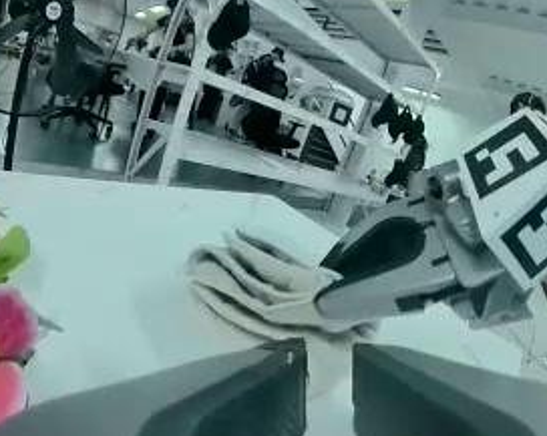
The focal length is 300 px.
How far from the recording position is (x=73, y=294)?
27.3 cm

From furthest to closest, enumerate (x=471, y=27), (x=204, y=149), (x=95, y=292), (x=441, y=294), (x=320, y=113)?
(x=471, y=27) > (x=320, y=113) > (x=204, y=149) > (x=95, y=292) > (x=441, y=294)

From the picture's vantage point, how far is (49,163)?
1590 mm

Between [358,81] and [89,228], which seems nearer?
[89,228]

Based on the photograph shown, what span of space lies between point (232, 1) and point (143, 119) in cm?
89.5

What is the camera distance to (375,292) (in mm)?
193

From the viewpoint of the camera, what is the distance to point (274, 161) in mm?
1954

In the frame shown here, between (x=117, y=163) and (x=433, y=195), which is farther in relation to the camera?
(x=117, y=163)

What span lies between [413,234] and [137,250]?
12.95 inches

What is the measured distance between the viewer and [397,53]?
2245 millimetres

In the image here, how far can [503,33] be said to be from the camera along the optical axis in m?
2.447

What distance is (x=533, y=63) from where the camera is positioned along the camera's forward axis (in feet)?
8.622

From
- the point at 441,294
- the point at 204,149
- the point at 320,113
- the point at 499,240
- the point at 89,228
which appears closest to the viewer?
the point at 499,240

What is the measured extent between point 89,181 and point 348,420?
1.759 ft

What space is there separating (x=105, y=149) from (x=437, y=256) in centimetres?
245.9

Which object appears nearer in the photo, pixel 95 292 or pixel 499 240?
pixel 499 240

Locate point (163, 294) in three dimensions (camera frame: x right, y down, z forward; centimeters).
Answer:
(-12.0, 8.3, 32.5)

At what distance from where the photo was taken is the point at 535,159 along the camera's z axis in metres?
0.127

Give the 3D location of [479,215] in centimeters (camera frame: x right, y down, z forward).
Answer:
(11.3, 0.0, 14.4)

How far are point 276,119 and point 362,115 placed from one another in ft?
3.076

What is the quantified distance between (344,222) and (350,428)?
2966 millimetres

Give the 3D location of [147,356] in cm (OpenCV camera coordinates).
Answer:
(-10.8, 11.7, 24.4)

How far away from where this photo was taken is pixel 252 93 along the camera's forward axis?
1.426 meters
